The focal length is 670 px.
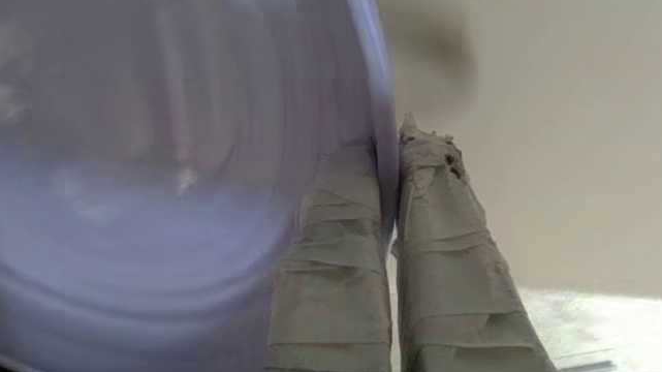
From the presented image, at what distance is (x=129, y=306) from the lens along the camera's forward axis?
213mm

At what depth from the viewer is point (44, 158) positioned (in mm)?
209

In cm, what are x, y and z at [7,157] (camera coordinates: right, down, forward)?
(-10.4, -0.9, 21.1)

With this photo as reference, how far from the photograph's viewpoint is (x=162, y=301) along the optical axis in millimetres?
210

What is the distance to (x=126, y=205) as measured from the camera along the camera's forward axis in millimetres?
207

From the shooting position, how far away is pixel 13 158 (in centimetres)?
21.1

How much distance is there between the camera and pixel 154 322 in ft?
0.689

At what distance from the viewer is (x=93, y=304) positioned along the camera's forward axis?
0.216m

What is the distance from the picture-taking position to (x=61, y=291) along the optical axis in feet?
0.714

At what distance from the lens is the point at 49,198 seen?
0.699ft
